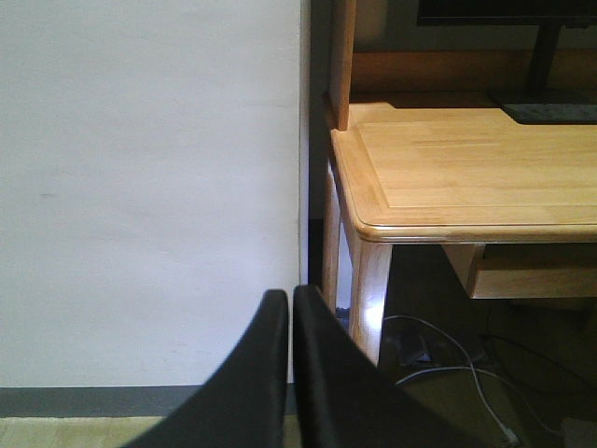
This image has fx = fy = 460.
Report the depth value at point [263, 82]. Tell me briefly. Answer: Seen from the camera, point [263, 82] lies at a depth of 28 in.
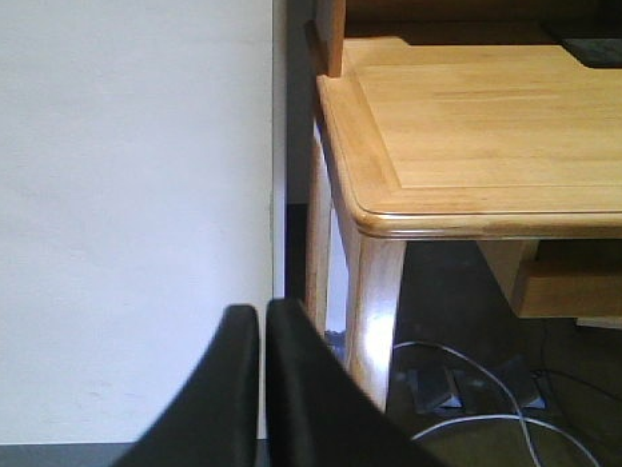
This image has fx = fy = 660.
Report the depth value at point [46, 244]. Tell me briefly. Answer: Seen from the camera, point [46, 244] lies at a depth of 33 in.
